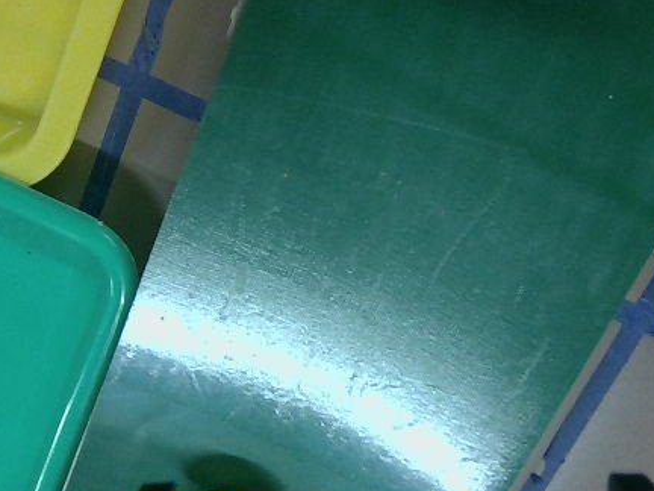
<question>camera to the spot at (112, 378) distance pls
Options: 0.07 meters | 0.25 meters | 0.13 meters</question>
<answer>0.25 meters</answer>
<question>Guess how far the spot at (202, 443) is from the lens.
Options: 0.26 meters | 0.16 meters</question>
<answer>0.26 meters</answer>
<question>For my depth test, please say which of the spot at (420, 465) and the spot at (50, 232) is the farther object.
Options: the spot at (50, 232) | the spot at (420, 465)</question>
<answer>the spot at (50, 232)</answer>
<question>i need the depth for the spot at (223, 459)
Options: 0.26 meters | 0.52 meters | 0.37 meters | 0.74 meters</question>
<answer>0.26 meters</answer>
<question>I want to know how far the spot at (202, 443) is from the spot at (50, 232).
Options: 0.12 meters | 0.23 meters</question>
<answer>0.12 meters</answer>
<question>Taking the spot at (264, 347) as the reference, how far behind it is the spot at (147, 102) in depth?
Options: 0.04 meters | 0.05 meters | 0.07 meters</question>
<answer>0.05 meters</answer>
